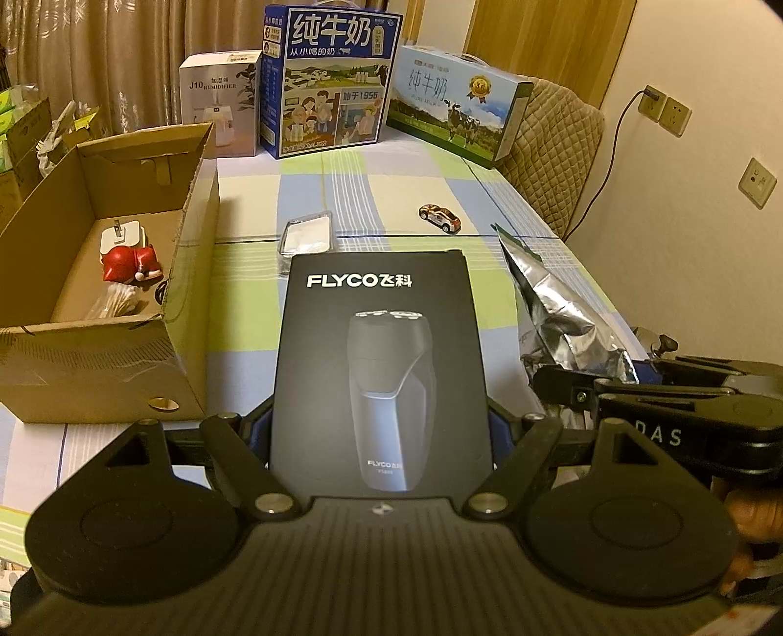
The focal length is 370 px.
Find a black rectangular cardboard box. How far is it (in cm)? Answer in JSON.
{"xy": [381, 392], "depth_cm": 12.0}
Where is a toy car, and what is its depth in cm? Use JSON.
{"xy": [441, 217], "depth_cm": 51.4}
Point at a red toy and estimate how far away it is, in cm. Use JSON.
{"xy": [126, 265], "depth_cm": 32.6}
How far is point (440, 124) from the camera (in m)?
0.706
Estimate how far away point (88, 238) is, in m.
0.385
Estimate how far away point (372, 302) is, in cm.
13.8
